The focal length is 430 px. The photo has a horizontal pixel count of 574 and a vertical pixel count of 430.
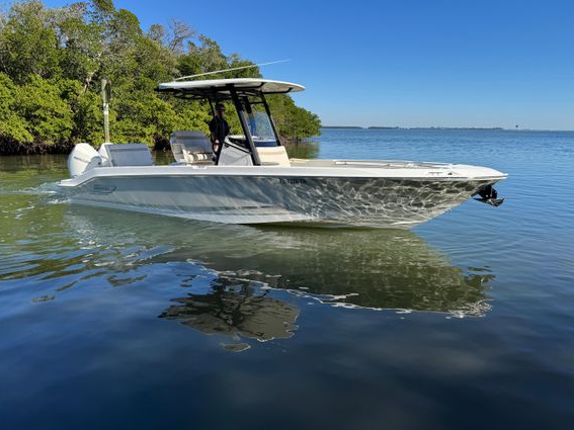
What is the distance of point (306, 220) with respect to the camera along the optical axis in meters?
8.18

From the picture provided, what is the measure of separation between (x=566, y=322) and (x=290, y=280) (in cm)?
316

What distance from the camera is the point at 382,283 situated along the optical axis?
5731mm

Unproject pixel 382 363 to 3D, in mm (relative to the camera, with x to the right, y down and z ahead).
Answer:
(807, 1261, 3685)

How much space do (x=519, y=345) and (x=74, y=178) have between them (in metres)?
9.89

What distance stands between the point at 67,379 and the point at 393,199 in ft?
18.8

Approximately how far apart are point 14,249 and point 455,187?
7.15 metres

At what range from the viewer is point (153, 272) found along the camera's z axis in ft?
19.6

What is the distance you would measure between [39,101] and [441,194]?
26.8 m

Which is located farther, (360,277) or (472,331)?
(360,277)

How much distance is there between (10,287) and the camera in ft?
17.1

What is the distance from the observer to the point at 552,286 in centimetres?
568

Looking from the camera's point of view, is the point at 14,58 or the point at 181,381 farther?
the point at 14,58

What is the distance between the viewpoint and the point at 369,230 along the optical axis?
8.54m

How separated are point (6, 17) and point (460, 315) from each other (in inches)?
1505

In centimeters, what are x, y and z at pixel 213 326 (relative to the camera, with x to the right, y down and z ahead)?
(-75, 112, 438)

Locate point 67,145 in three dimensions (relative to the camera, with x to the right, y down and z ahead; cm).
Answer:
(-1536, -489, 3032)

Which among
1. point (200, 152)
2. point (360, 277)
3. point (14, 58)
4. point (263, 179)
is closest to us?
point (360, 277)

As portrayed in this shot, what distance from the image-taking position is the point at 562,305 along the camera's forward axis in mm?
5089

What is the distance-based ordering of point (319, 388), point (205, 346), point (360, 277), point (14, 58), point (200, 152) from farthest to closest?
point (14, 58) → point (200, 152) → point (360, 277) → point (205, 346) → point (319, 388)

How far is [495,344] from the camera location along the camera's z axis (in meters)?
4.09

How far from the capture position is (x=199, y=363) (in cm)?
364
